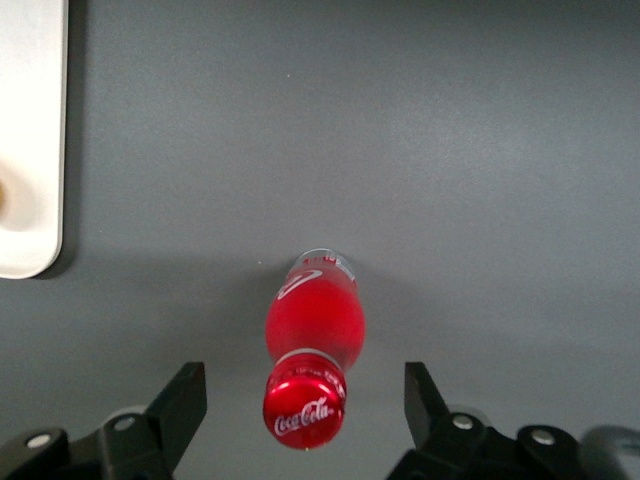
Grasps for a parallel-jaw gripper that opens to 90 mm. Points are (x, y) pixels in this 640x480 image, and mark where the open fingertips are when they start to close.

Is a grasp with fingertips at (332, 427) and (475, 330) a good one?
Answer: No

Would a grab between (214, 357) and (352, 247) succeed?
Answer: No

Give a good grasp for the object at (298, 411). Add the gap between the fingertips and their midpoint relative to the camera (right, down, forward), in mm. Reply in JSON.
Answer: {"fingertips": [[242, 352], [367, 356]], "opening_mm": 49, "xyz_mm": [-8, 45, 152]}

